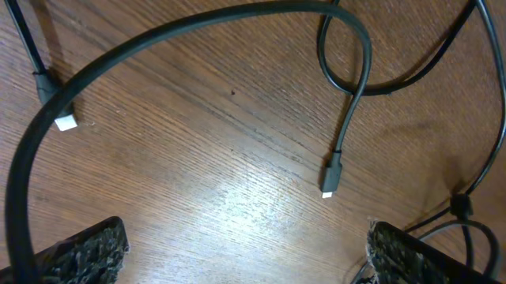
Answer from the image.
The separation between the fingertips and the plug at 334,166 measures 10.2 centimeters.
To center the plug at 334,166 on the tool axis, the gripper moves 5.7 centimeters to the right and 2.1 centimeters down.
